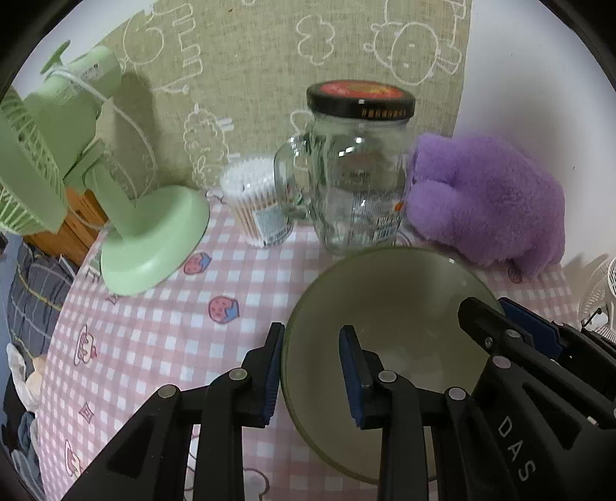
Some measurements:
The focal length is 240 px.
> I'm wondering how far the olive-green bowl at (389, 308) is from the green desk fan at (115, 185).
28.5cm
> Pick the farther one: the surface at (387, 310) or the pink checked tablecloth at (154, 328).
the pink checked tablecloth at (154, 328)
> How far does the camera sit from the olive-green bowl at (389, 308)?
13.8cm
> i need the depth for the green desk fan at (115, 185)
17.8cm
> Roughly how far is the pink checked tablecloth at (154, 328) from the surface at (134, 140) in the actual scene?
26.0cm
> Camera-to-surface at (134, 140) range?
22.6cm
